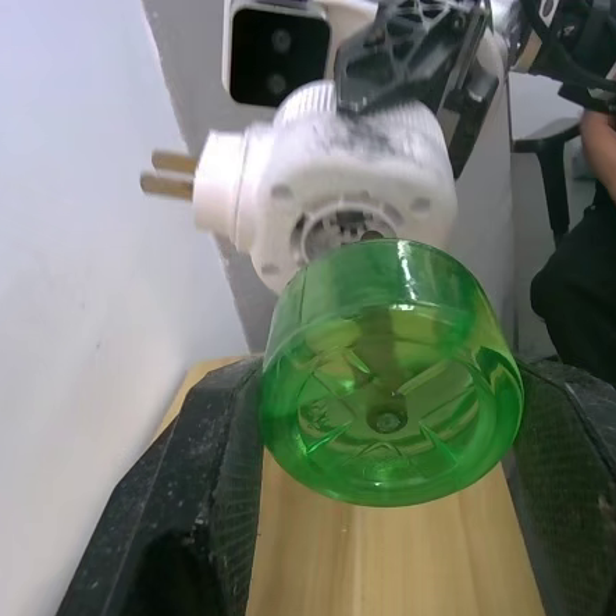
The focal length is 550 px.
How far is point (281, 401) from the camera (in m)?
0.089
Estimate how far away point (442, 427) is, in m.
0.093
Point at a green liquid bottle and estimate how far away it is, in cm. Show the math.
Location: (391, 402)
Opposite edges: (391, 241), (391, 505)
Span in the image = 505 - 241 = 264 px
True span ≈ 4.8 cm
Depth = focal length · true span / span in the image = 550 · 4.8 / 264 = 10.0 cm
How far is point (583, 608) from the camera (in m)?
0.068
